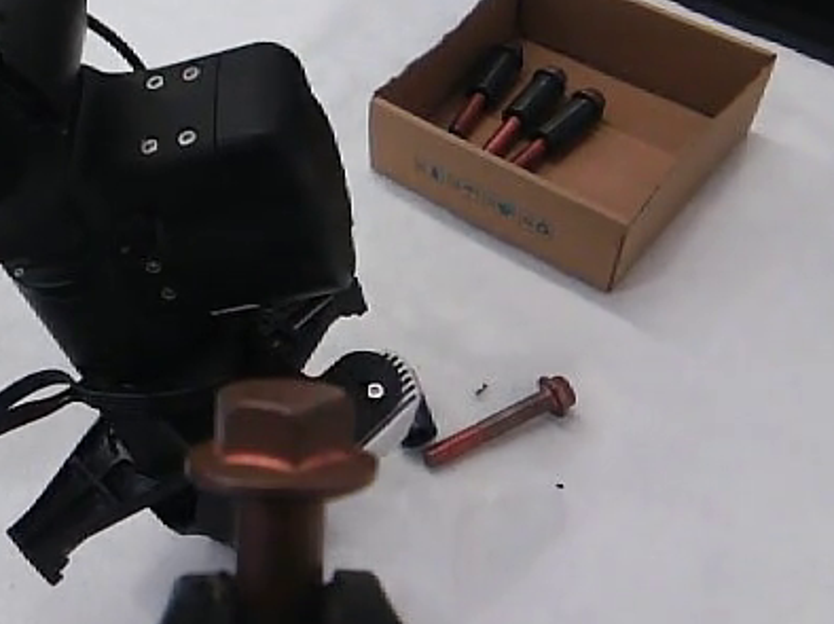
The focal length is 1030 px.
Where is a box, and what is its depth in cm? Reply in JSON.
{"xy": [517, 210], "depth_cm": 50.8}
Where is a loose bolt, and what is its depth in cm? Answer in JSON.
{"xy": [500, 419], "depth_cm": 46.3}
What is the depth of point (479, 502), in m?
0.451
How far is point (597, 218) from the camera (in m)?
0.475
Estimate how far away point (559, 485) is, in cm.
45.1
